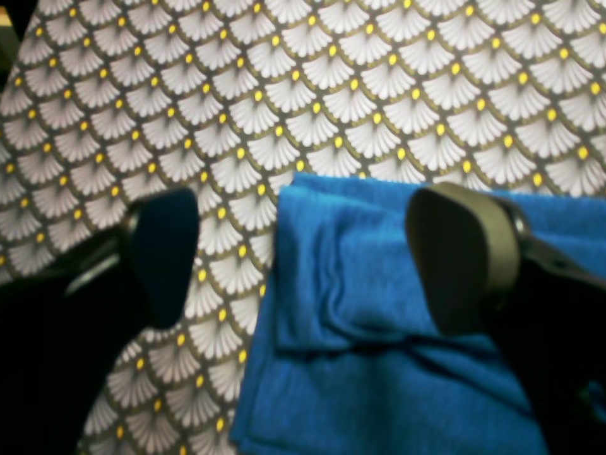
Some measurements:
Find which of point (480, 217) and point (50, 138) lies farther from the camera.
point (50, 138)
How far is point (205, 111) from where the picture was taken?
approximately 22.8 cm
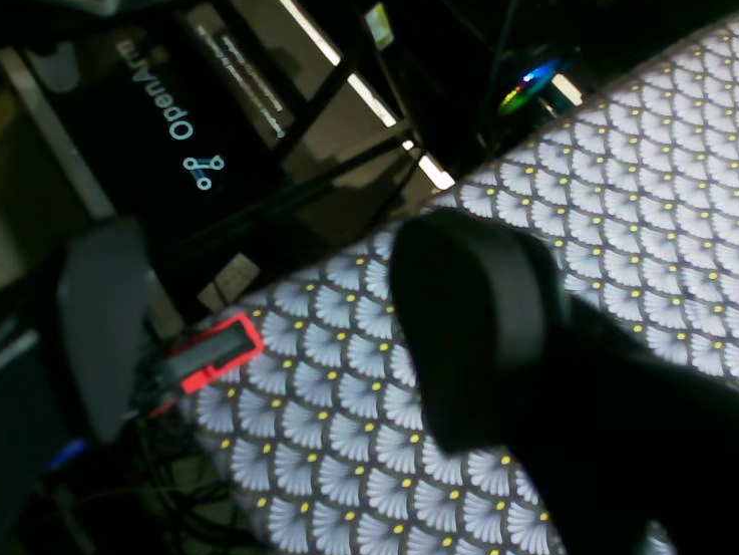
Find which of point (318, 458) and point (5, 173) lies farther from the camera.
point (5, 173)
How far is point (178, 540) from where the picture was taken?
approximately 89.3 cm
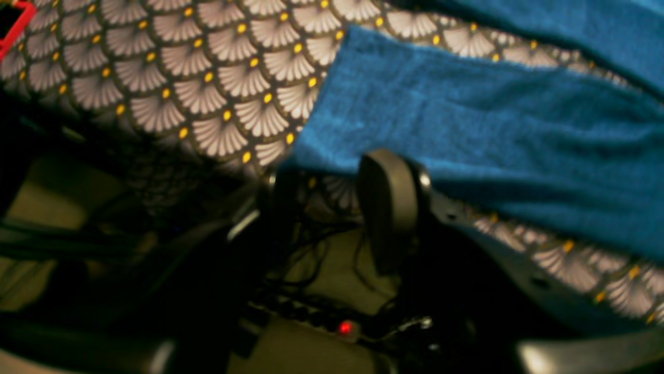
Find which of point (547, 212) and point (384, 51) lies farther from the camera.
point (384, 51)
How far is point (279, 70) from where the picture was taken?
approximately 17.5 cm
